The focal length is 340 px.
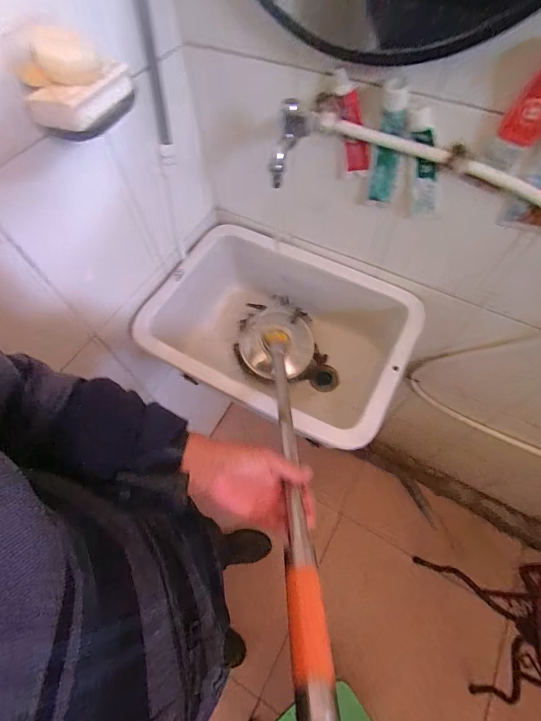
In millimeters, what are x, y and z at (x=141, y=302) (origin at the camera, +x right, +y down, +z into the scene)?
(-261, -118, 696)

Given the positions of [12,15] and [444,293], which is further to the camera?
[444,293]

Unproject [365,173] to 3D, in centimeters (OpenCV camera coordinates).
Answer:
(15.4, -30.3, 55.9)

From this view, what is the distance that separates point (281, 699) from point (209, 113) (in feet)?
5.01

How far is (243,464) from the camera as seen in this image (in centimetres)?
38.8

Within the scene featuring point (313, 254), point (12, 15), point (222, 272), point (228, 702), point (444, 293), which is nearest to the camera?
point (12, 15)

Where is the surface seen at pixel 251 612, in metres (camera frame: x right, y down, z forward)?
(-0.072, 0.938, 1.282)

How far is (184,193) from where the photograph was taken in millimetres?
764

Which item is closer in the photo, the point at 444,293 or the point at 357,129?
the point at 357,129

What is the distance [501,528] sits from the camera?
1.23 meters

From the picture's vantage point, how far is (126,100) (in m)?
0.41

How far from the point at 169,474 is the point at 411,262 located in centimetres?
56.8

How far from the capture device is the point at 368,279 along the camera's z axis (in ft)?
2.36

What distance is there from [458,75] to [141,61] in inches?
16.76

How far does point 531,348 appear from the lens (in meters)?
0.66

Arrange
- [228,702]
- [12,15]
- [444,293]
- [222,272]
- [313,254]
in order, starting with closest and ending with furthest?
[12,15]
[444,293]
[313,254]
[222,272]
[228,702]

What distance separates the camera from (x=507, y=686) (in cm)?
90.8

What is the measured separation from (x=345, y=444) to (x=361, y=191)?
429 mm

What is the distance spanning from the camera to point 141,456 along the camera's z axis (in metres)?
0.34

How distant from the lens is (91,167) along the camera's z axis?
18.04 inches

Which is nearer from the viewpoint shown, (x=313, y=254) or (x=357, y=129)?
(x=357, y=129)

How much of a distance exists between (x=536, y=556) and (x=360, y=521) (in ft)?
1.89

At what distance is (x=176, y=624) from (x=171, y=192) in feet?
2.18
